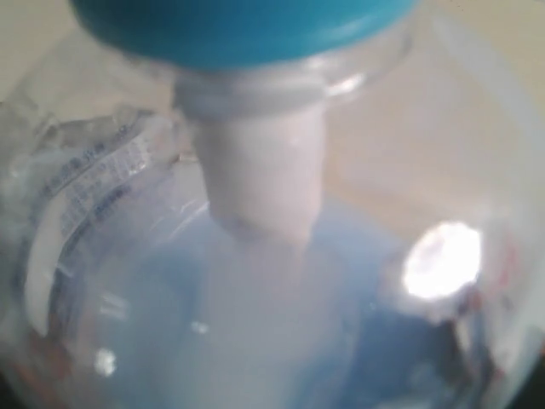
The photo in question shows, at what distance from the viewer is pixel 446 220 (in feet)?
0.852

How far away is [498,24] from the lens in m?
0.371

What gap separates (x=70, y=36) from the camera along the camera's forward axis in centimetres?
38.0

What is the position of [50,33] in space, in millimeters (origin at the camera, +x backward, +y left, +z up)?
(-383, 199, 140)

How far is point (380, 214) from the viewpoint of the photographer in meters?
0.263

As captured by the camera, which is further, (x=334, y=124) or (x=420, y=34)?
(x=420, y=34)

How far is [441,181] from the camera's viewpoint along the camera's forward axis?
0.276 metres

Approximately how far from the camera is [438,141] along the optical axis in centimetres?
29.6

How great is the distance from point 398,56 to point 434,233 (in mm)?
167

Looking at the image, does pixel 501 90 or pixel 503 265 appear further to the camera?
pixel 501 90

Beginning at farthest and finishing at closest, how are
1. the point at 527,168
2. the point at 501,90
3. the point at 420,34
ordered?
the point at 420,34, the point at 501,90, the point at 527,168

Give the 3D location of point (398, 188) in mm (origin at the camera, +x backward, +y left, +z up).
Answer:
(-274, -83, 0)

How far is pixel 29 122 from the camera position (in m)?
0.322

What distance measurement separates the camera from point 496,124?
0.304 meters

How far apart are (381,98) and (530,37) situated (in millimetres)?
152

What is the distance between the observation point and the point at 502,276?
0.238 metres

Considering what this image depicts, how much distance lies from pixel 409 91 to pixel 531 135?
9.0 cm

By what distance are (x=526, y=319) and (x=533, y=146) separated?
0.127 m

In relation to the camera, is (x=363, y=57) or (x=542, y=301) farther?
(x=363, y=57)

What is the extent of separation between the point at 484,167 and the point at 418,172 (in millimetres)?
44

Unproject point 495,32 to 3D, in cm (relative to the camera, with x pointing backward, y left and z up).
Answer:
(-36.4, -19.3, 13.4)

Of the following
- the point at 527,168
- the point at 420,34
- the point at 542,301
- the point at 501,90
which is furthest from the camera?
the point at 420,34

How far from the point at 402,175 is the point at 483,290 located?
0.085 m
